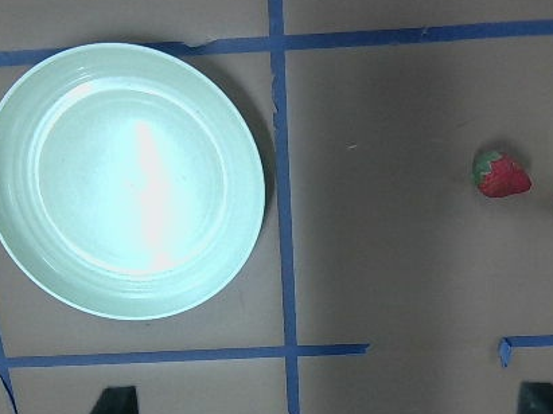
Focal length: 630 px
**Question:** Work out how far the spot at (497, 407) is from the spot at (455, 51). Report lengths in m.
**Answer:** 0.289 m

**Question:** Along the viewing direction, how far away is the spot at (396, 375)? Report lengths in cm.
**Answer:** 50.4 cm

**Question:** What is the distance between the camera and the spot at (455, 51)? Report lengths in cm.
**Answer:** 43.3 cm

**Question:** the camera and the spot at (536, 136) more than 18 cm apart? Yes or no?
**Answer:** yes

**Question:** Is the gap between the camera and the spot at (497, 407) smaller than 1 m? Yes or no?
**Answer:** yes

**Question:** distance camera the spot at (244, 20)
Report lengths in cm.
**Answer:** 43.1 cm

